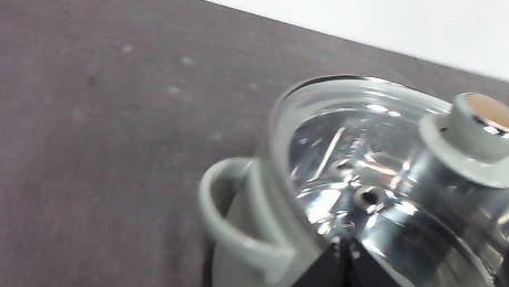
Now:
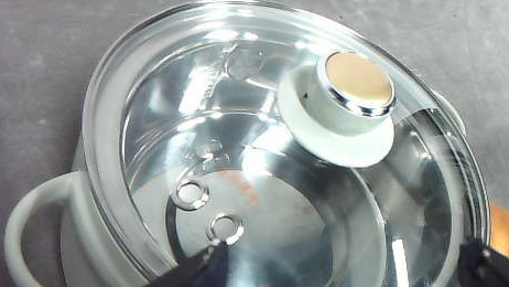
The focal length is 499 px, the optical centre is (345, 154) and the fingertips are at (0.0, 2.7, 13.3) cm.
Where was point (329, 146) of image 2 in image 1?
[464, 166]
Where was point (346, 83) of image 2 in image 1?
[484, 113]
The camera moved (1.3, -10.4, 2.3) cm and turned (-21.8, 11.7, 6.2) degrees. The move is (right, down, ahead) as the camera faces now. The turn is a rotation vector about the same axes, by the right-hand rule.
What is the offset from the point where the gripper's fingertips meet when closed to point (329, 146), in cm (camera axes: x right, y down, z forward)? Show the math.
In image 1: (464, 166)
Lens distortion: small
Without the rotation = (464, 166) rotated by (21.8, -11.7, -6.2) degrees = (353, -38)
Parallax in y = -38 − 146 = -184 px
Pixels from centre = -38 − 154 = -192 px
Depth = (focal length × move down − pixels from centre × move ahead) / parallax = (499 × (-10.4) − (-192) × 2.3) / (-184) = (-5189.6 − (-441.6)) / (-184) = -4748 / (-184) = 25.8 cm
Right of the camera = (x − centre x) × depth / focal length = (329 − 345) × 25.8 / 499 = -0.8 cm
Down from the camera = (y − centre y) × depth / focal length = (146 − 154) × 25.8 / 499 = -0.4 cm
Offset = (right, down, depth) − fingertips = (-0.8, -0.4, 25.8) − (0.0, 2.7, 13.3) = (-0.8, -3.1, 12.5) cm
Between the fingers? no
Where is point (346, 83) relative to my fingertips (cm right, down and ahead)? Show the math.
In image 1: (484, 113)
Lens distortion: small
Without the rotation = (484, 113) rotated by (21.8, -11.7, -6.2) degrees = (371, -101)
Parallax in y = -101 − 83 = -184 px
Pixels from centre = -101 − 154 = -255 px
Depth = (focal length × move down − pixels from centre × move ahead) / parallax = (499 × (-10.4) − (-255) × 2.3) / (-184) = (-5189.6 − (-586.5)) / (-184) = -4603.1 / (-184) = 25.0 cm
Right of the camera = (x − centre x) × depth / focal length = (346 − 345) × 25.0 / 499 = 0.1 cm
Down from the camera = (y − centre y) × depth / focal length = (83 − 154) × 25.0 / 499 = -3.6 cm
Offset = (right, down, depth) − fingertips = (0.1, -3.6, 25.0) − (0.0, 2.7, 13.3) = (0.1, -6.3, 11.7) cm
Between the fingers? no
